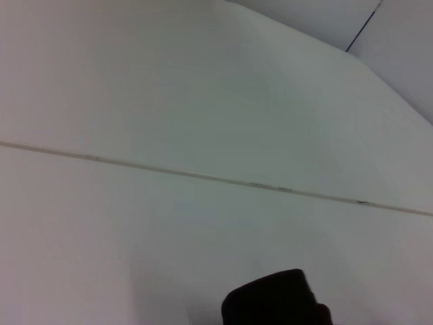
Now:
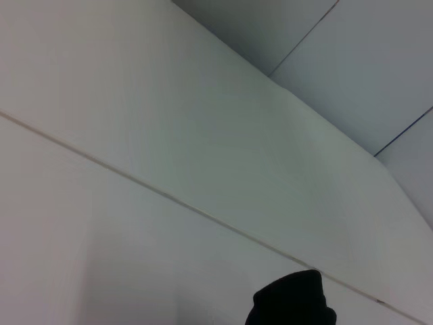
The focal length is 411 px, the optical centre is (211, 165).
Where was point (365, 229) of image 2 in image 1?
[341, 131]
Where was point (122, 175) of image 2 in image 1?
[25, 148]
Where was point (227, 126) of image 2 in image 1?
[164, 61]
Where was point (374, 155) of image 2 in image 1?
[346, 50]
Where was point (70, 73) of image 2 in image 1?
out of view
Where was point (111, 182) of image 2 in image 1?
[11, 161]
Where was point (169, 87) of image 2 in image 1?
[84, 34]
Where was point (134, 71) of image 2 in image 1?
[35, 26]
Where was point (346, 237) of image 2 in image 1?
[318, 146]
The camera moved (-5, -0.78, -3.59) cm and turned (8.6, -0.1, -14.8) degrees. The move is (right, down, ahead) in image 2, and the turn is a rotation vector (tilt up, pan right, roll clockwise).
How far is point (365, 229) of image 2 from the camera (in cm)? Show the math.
Same point in image 1: (341, 131)
Lens distortion: small
Without the rotation = (341, 131) rotated by (-8.6, 0.1, 14.8) degrees = (339, 227)
Shift in x = 339 - 365 = -26 px
Pixels from centre = 339 - 211 = 128 px
Depth = (focal length * move right - pixels from centre * move ahead) / shift = (411 * (-5) - 128 * (-3.59)) / (-26) = (-2055 - (-459.52)) / (-26) = -1595.48 / (-26) = 61.4 cm
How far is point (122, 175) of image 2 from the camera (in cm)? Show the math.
Same point in image 1: (25, 148)
Lens distortion: small
Without the rotation = (25, 148) rotated by (-8.6, 0.1, 14.8) degrees = (29, 162)
Shift in x = 29 - 122 = -93 px
Pixels from centre = 29 - 211 = -182 px
Depth = (focal length * move right - pixels from centre * move ahead) / shift = (411 * (-5) - (-182) * (-3.59)) / (-93) = (-2055 - 653.38) / (-93) = -2708.38 / (-93) = 29.1 cm
